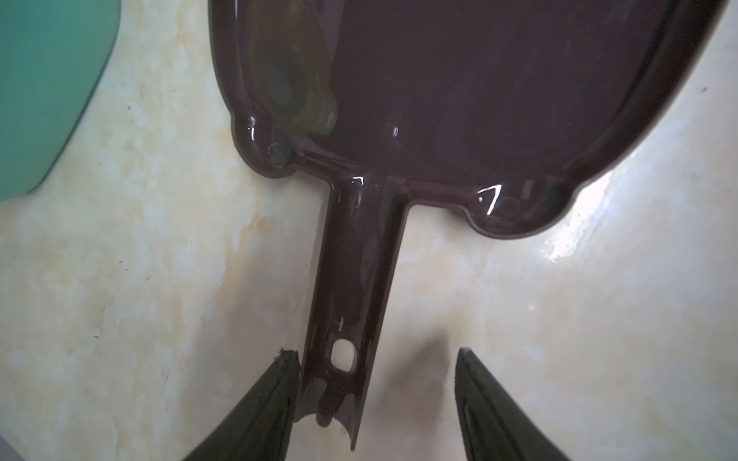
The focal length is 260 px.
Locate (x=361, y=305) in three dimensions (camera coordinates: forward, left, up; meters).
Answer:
(0.110, 0.005, -0.034)

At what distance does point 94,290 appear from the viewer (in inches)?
6.40

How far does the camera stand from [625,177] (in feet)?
0.285

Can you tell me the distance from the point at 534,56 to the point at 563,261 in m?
0.068

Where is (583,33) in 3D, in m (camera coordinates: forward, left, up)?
(0.083, -0.068, 0.056)

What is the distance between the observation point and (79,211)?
0.524 ft

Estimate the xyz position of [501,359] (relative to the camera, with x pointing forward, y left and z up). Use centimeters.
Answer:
(10.2, -5.1, -5.2)

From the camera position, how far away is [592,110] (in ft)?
0.275

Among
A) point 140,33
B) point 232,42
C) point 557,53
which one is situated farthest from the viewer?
point 140,33

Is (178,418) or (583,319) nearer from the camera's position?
(583,319)

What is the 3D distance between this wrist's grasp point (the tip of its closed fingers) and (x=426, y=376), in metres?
0.032

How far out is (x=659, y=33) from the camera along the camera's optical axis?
77 millimetres

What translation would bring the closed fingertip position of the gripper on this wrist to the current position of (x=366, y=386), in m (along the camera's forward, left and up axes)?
(0.021, 0.002, -0.019)

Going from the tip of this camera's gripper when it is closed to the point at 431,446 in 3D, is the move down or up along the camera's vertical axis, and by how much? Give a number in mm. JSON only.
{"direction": "down", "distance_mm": 42}

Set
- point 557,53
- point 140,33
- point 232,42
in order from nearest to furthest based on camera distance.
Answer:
point 557,53, point 232,42, point 140,33

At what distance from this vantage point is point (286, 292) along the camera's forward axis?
126 millimetres

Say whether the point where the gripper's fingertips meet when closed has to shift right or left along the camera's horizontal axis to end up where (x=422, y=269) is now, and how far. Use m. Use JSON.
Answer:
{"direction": "right", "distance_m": 0.021}

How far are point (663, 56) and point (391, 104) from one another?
0.273 feet

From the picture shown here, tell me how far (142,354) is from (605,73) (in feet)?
0.842

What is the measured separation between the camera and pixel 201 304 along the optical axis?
14.0 centimetres

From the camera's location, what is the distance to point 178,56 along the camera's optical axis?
0.427ft

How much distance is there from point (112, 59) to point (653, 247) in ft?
0.857

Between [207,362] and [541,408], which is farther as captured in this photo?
[207,362]

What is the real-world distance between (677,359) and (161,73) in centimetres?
24.8

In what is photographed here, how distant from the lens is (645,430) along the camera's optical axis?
0.092 meters

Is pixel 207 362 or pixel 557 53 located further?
pixel 207 362

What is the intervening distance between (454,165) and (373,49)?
0.052 m
